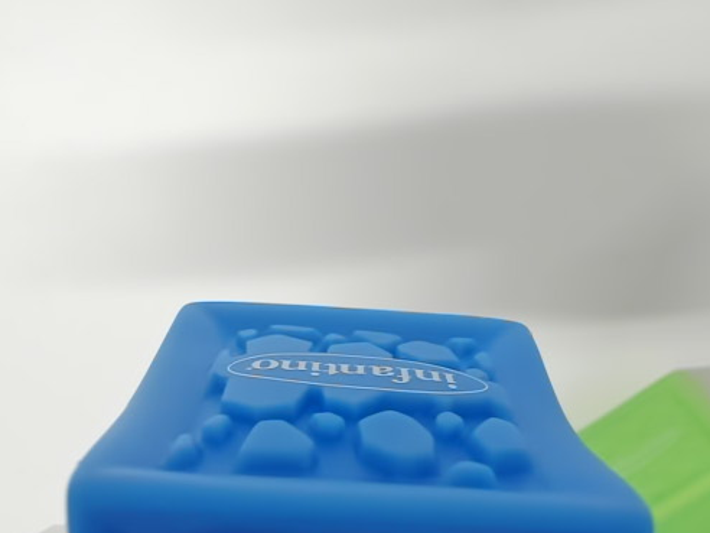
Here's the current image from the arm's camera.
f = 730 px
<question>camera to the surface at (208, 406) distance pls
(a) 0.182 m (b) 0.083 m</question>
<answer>b</answer>
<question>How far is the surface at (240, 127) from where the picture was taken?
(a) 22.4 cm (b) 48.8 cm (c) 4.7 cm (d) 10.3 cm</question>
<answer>a</answer>
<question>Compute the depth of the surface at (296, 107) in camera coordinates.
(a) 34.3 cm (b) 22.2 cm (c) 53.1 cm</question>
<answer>b</answer>
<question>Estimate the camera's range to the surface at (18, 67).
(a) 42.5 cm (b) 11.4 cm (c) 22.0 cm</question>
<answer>c</answer>
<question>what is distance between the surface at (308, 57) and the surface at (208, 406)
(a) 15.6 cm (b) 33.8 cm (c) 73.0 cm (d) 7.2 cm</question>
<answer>a</answer>
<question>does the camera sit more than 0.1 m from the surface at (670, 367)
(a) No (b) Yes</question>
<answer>b</answer>
